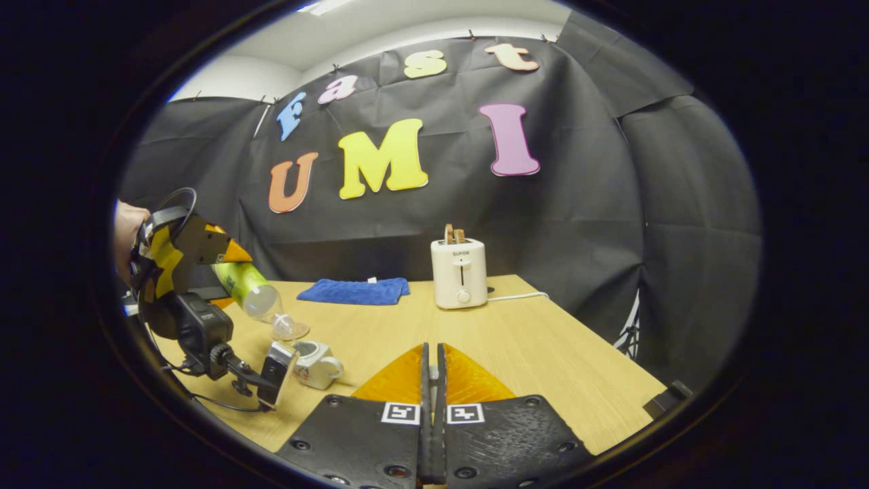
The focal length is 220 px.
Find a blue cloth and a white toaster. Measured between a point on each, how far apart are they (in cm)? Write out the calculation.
Blue cloth: at (330, 291), depth ≈ 67.7 cm
White toaster: at (459, 257), depth ≈ 49.4 cm
Difference in the image plane ≈ 41.3 cm
Depth difference = 67.7 - 49.4 = 18.3 cm
Distance = sqrt(difference in the image plane^2 + depth difference^2) = sqrt(41.3^2 + 18.3^2) = 45.2 cm
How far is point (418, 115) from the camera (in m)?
0.67
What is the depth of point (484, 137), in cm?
61.0
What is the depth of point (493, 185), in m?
0.66
